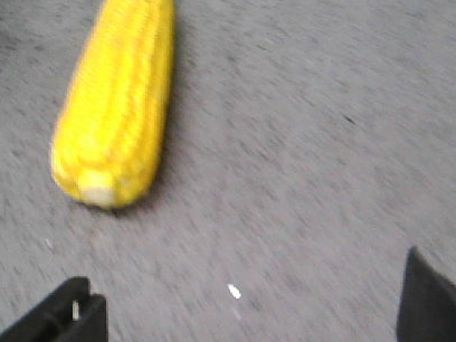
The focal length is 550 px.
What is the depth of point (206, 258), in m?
0.28
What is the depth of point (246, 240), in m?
0.28
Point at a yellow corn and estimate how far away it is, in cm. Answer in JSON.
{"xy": [106, 141], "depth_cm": 25.3}
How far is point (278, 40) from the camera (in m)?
0.38
